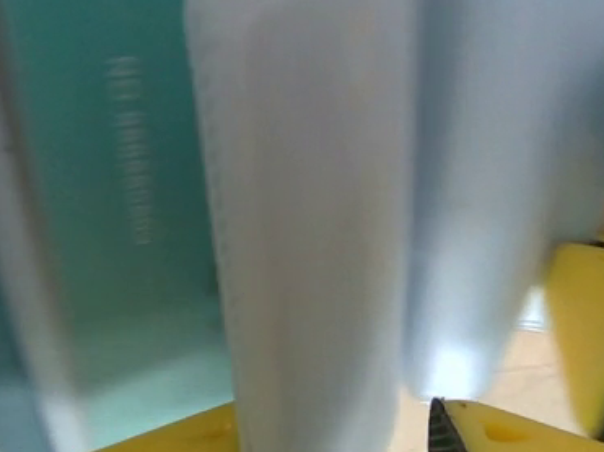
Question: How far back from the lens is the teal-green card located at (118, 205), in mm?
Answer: 89 mm

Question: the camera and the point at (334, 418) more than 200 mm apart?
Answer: No

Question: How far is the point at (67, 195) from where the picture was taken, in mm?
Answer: 88 mm

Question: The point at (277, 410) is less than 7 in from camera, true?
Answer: Yes

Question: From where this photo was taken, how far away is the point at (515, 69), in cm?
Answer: 9.6 cm

